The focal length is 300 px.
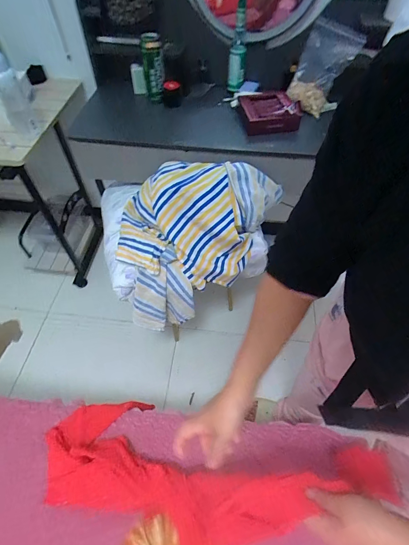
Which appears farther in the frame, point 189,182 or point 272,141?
point 272,141

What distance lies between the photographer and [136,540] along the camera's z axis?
504mm

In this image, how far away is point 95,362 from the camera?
4.461 feet

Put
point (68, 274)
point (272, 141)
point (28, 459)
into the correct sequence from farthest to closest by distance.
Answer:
point (68, 274) > point (272, 141) > point (28, 459)

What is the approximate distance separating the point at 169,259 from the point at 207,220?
15.1 cm

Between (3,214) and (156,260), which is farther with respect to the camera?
(3,214)

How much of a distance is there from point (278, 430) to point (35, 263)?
51.79 inches

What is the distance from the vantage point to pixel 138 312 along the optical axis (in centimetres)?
87.8

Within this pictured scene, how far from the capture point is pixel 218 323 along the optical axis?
4.353ft

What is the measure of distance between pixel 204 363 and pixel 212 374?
2.20 inches

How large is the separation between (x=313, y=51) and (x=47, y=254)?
1.36 m

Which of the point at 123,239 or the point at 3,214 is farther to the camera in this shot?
the point at 3,214

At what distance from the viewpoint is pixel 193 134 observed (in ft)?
3.48

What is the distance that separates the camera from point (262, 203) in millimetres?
809

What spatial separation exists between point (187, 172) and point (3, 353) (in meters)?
1.17

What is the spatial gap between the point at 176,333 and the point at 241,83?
1002 mm

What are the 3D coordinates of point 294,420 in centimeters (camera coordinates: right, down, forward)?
(28.1, 46.1, 92.2)

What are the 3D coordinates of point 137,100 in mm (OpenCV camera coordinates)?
(-235, -605, 1042)

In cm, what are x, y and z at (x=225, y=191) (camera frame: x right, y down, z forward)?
(5.4, -20.6, 75.3)

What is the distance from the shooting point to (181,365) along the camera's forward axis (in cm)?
123.7

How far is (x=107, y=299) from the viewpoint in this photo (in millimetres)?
1474

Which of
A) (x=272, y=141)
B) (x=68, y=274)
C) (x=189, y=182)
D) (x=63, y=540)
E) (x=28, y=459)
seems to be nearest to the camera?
(x=63, y=540)

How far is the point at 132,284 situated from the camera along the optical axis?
85.1cm
